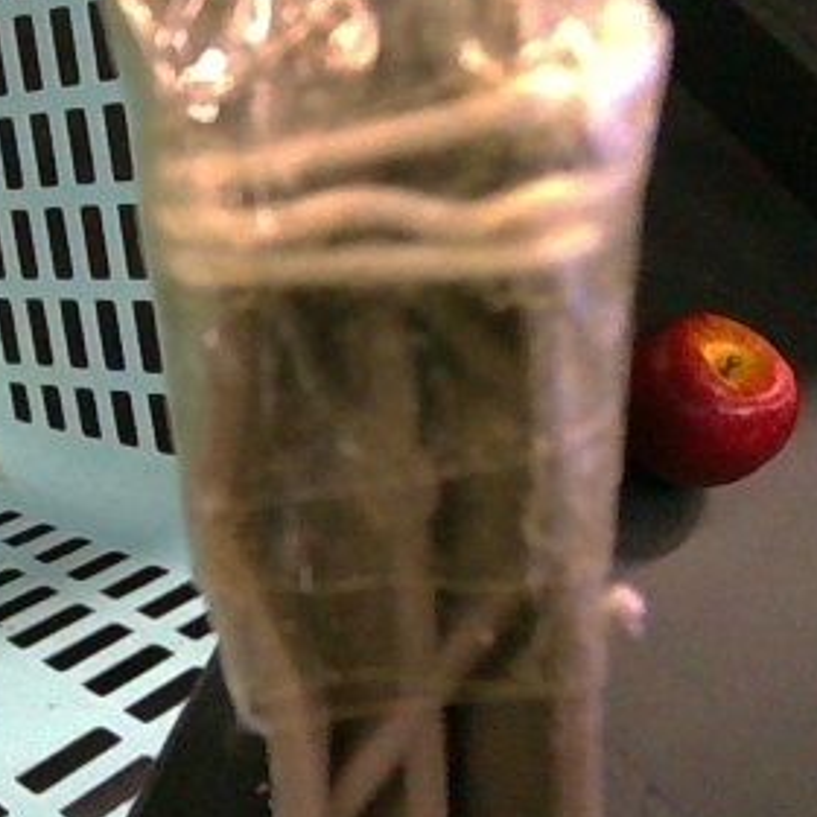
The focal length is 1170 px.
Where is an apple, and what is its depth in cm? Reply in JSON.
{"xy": [713, 407], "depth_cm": 54.7}
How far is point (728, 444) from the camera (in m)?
0.544
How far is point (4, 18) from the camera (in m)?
0.315
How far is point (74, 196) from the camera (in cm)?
31.4
